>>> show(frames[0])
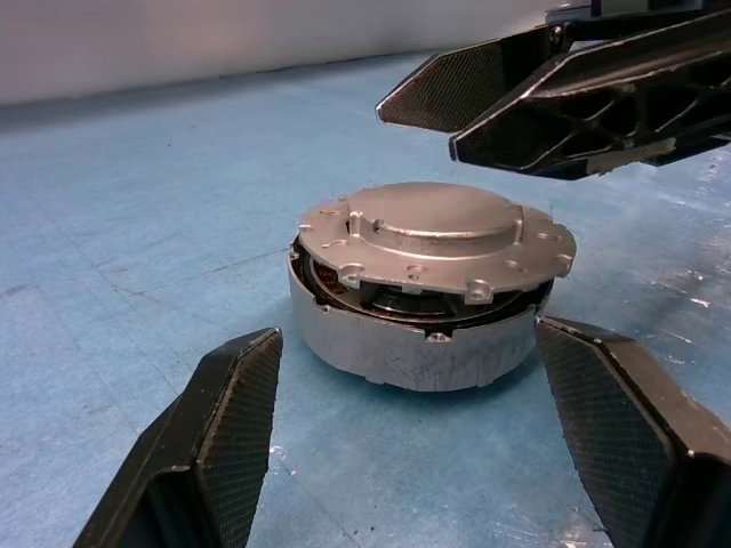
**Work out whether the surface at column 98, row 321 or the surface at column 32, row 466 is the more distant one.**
surface at column 98, row 321

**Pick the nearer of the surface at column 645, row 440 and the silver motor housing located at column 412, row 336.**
surface at column 645, row 440

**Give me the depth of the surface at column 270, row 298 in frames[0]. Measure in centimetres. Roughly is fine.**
18

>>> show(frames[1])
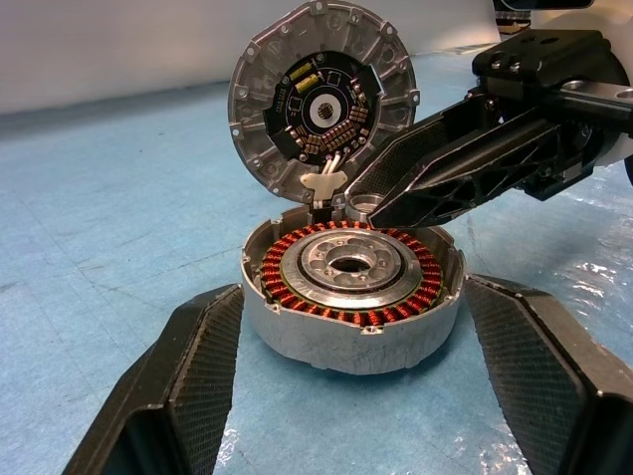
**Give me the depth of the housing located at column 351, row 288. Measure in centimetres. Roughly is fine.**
15

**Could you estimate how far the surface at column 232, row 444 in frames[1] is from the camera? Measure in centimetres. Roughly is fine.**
12

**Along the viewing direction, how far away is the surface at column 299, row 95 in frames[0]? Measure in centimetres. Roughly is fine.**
46

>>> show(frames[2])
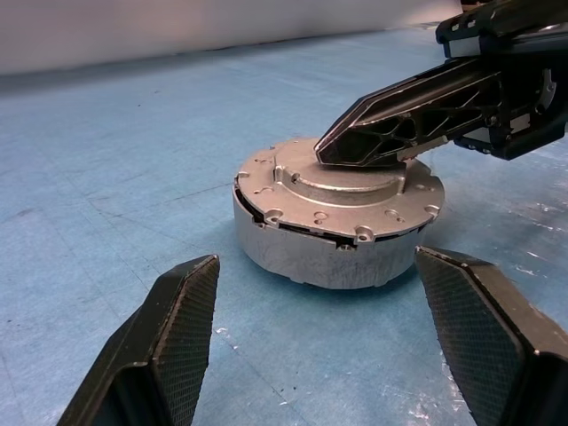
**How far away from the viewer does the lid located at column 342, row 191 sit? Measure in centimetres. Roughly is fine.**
14

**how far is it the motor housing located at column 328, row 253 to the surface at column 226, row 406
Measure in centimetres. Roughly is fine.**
6

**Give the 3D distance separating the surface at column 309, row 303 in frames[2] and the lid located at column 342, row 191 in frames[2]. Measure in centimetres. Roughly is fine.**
5

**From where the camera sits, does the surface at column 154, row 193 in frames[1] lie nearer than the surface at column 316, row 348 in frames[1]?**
no

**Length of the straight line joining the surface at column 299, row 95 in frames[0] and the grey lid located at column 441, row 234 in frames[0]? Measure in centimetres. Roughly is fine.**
38

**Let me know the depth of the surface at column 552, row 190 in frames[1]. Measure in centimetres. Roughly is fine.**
15

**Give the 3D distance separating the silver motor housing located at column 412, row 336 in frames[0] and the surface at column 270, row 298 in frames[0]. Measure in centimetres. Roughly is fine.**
8

